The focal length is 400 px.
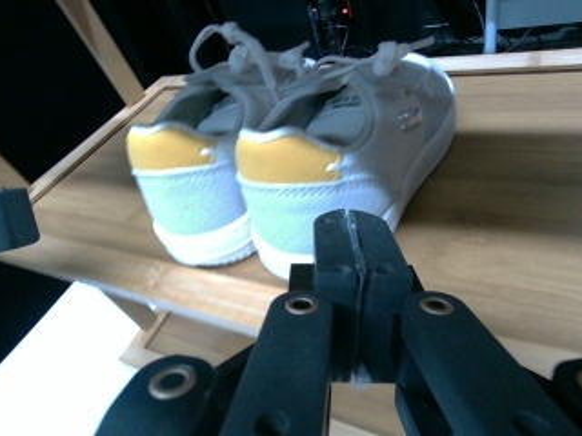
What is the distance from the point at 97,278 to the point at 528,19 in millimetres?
1810

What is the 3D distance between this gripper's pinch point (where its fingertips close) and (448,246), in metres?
0.07

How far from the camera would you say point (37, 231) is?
0.547ft

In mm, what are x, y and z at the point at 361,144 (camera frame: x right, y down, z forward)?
(24, -26, 136)

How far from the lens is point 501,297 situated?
141mm

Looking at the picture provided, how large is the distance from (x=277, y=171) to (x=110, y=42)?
288 millimetres

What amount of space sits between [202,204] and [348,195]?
0.06 metres

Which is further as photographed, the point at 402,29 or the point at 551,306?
the point at 402,29

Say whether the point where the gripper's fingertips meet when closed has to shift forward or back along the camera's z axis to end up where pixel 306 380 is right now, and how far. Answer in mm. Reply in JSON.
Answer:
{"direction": "back", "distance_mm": 58}

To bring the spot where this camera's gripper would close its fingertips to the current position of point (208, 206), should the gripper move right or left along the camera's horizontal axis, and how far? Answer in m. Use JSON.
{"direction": "left", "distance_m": 0.050}

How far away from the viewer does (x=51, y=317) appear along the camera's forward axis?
1.592 feet

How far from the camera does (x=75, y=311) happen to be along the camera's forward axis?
480 millimetres

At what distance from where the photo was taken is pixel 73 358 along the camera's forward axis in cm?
42.9

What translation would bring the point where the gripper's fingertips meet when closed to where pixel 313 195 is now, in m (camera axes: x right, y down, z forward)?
(-0.007, -0.015, 0.029)

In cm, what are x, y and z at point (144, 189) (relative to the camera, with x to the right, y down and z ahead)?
(-6.4, -1.2, 17.6)

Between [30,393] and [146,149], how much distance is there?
386mm

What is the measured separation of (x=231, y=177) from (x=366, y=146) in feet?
0.20

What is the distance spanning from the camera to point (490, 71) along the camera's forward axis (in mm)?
248

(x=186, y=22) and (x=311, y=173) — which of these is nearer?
(x=311, y=173)

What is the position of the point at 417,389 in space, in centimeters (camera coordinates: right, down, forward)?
(2.2, 3.0, 6.8)

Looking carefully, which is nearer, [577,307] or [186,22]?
[577,307]

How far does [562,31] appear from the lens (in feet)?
5.87

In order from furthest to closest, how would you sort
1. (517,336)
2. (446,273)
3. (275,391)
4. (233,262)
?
(233,262), (446,273), (517,336), (275,391)

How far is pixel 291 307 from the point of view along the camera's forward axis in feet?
0.23

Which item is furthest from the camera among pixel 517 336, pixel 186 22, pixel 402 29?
pixel 402 29

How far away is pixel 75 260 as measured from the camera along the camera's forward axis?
0.23 meters

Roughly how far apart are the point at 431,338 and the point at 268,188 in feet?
0.30
